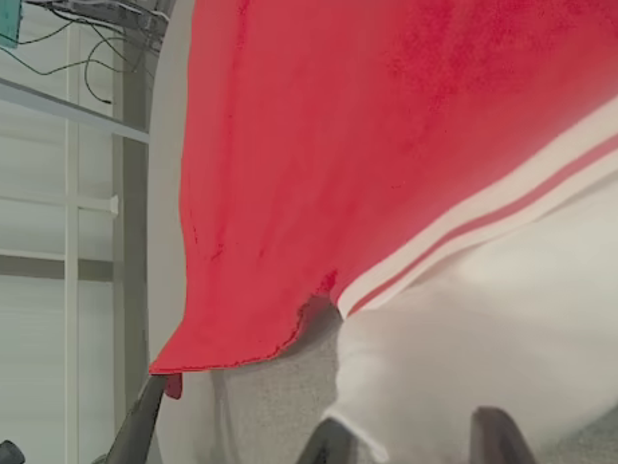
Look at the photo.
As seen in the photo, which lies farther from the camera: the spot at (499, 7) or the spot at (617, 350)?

the spot at (499, 7)

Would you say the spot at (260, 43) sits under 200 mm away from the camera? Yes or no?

no

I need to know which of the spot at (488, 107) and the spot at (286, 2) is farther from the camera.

the spot at (286, 2)

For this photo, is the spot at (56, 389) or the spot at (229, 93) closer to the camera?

the spot at (229, 93)

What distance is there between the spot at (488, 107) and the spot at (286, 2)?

182 mm

